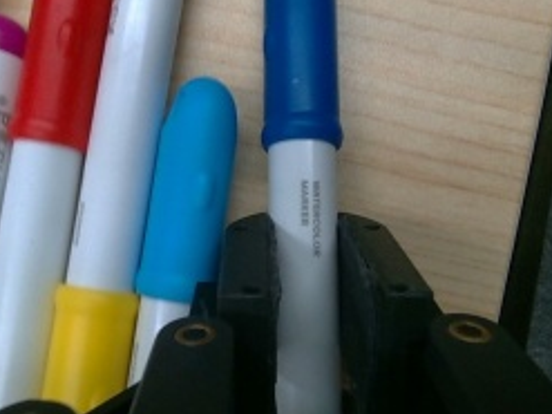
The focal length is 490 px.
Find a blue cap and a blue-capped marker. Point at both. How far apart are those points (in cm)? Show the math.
Blue cap: pixel (200, 128), depth ≈ 10.1 cm
Blue-capped marker: pixel (302, 113), depth ≈ 8.5 cm
Gap in the image plane ≈ 2.0 cm
Depth gap = 10.1 − 8.5 = 1.6 cm
Total distance = √(gap in the image plane² + depth gap²) = √(2.0² + 1.6²) = 2.6 cm
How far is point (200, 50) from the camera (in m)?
0.117
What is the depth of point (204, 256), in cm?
10.0
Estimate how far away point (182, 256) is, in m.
0.098
